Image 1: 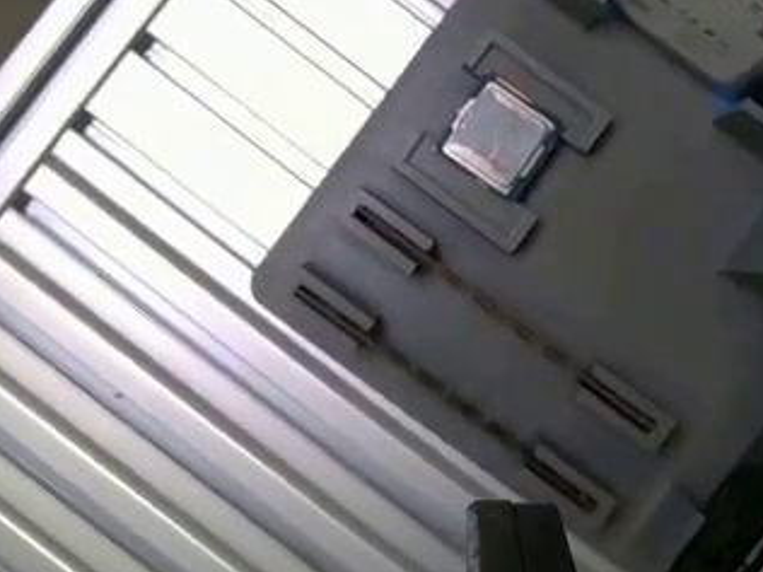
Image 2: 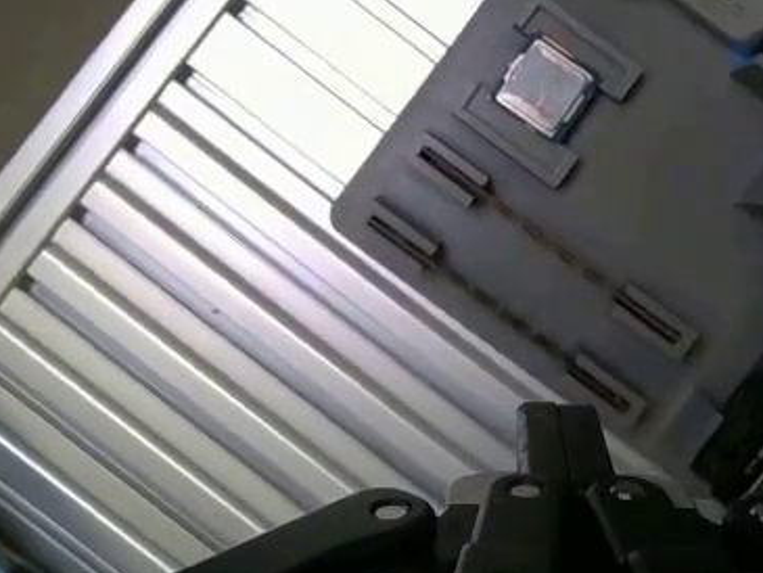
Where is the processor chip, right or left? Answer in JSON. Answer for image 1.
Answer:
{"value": "right"}
